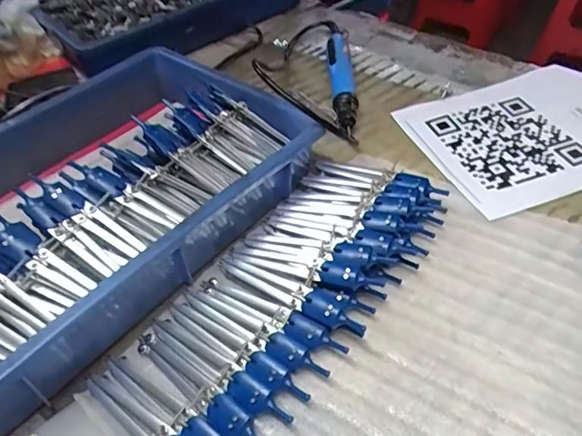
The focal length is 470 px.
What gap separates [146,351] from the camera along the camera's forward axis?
1.326 feet

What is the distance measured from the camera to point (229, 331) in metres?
0.409

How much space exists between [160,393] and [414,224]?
273 millimetres

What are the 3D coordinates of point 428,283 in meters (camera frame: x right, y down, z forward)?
(0.128, 0.061, 0.438)

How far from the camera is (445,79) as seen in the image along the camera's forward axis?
0.692m

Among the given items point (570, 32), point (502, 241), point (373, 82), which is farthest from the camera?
point (570, 32)

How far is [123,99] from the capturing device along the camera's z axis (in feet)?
2.047

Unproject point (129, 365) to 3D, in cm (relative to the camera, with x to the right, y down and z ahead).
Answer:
(-13.7, 12.5, 39.9)

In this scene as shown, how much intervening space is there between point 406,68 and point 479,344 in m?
0.462

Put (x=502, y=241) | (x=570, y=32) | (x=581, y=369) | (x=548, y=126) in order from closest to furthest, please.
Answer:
(x=581, y=369) → (x=502, y=241) → (x=548, y=126) → (x=570, y=32)

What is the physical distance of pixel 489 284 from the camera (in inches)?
17.41

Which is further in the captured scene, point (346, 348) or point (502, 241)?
point (502, 241)

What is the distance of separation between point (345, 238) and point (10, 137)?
0.397 m

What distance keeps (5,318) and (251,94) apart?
0.331 meters

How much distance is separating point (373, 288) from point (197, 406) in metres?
0.179

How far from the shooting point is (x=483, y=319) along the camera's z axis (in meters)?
0.414

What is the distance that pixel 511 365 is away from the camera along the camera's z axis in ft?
1.251

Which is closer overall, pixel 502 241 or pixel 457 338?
pixel 457 338

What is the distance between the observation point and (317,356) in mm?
385

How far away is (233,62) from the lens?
2.506 feet

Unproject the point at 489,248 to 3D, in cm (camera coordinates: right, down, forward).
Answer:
(19.9, 3.1, 47.1)

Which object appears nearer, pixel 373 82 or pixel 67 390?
pixel 67 390

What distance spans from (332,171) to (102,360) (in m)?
0.305
